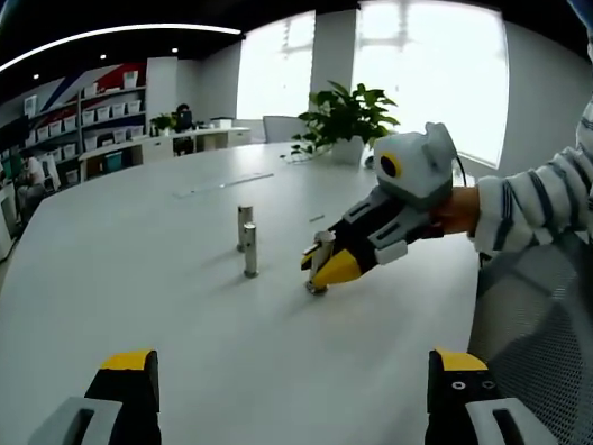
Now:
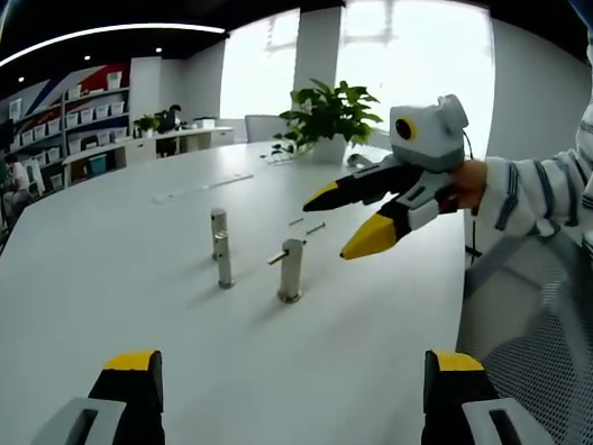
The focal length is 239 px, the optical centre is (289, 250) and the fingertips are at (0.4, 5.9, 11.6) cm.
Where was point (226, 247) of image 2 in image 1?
[254, 237]
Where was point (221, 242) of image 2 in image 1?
[250, 232]
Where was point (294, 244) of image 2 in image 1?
[326, 237]
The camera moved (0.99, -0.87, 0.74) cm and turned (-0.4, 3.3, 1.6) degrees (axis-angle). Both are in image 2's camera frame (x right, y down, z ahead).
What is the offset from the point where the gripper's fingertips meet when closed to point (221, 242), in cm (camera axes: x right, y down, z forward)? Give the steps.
Match in image 1: (250, 232)
Lens distortion: too large to triangulate
Depth ≈ 22.6 cm
Right of the camera ≈ -6.6 cm
Down from the camera ≈ -0.8 cm
Offset = (right, down, depth) - fingertips = (-6.6, -0.8, 22.6) - (0.4, 5.9, 11.6) = (-7.0, -6.7, 11.0) cm
Between the fingers? no
